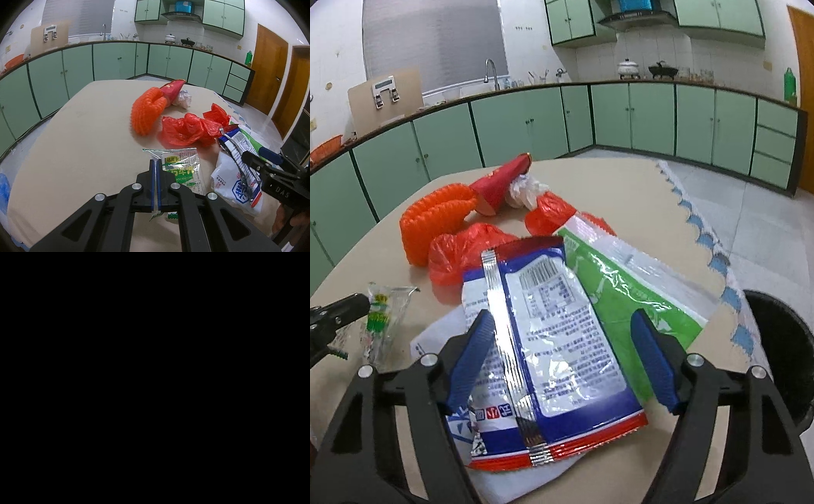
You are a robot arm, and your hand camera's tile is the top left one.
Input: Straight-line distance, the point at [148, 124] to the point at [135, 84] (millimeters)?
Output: 295 millimeters
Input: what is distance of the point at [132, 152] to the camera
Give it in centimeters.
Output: 18.4 centimeters
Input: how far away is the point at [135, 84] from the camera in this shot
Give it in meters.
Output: 0.423 meters
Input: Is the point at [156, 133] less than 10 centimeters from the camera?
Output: no
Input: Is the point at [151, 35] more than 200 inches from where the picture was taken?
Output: no
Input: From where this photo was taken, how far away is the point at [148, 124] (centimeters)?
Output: 18.9 centimeters
